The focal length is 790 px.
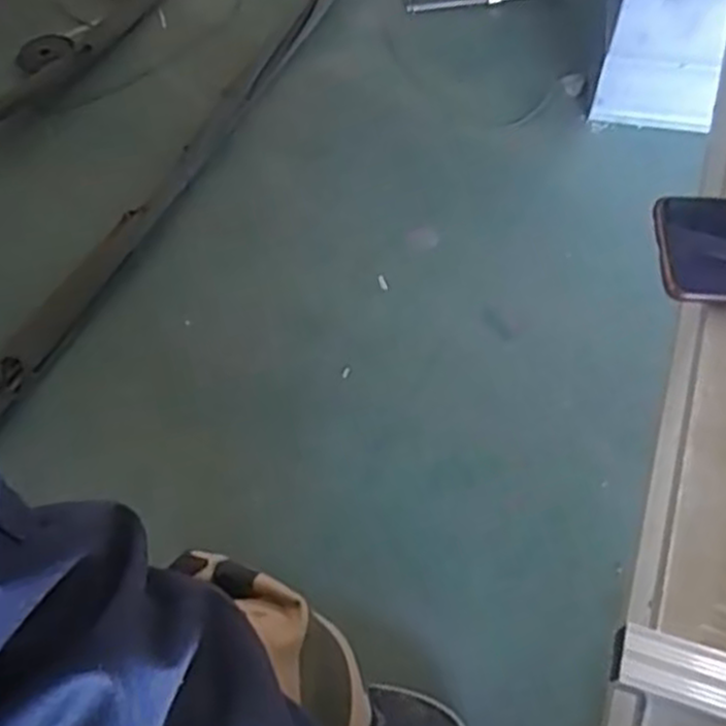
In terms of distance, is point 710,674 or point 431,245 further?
point 431,245

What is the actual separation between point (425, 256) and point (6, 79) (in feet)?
2.153

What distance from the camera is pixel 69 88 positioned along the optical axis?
107.3cm

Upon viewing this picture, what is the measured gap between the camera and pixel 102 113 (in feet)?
3.577

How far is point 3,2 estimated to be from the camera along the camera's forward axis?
113.3cm

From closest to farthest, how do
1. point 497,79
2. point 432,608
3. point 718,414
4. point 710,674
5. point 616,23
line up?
1. point 710,674
2. point 718,414
3. point 432,608
4. point 616,23
5. point 497,79

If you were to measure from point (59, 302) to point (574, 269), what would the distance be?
610 mm

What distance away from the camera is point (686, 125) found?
0.977m

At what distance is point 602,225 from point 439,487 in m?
0.377

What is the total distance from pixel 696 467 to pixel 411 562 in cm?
44.0

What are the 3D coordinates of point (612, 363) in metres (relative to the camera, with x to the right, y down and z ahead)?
(0.275, -0.001, 0.873)

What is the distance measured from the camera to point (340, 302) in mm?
944

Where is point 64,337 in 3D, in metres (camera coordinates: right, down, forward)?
(-0.342, -0.031, 0.925)

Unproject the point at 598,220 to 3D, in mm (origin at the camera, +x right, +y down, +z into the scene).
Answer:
(290, -176, 953)

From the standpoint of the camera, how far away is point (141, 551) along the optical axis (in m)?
0.304

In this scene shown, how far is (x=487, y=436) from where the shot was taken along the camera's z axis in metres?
0.866

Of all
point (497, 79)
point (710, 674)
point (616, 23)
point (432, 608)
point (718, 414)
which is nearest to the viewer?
point (710, 674)

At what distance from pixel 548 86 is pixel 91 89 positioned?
2.077 ft

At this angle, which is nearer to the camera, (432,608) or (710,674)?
(710,674)

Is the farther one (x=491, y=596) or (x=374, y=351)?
(x=374, y=351)

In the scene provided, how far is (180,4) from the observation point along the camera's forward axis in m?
1.132

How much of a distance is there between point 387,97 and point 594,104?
27.3cm

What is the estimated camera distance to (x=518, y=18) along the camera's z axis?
1.102 metres
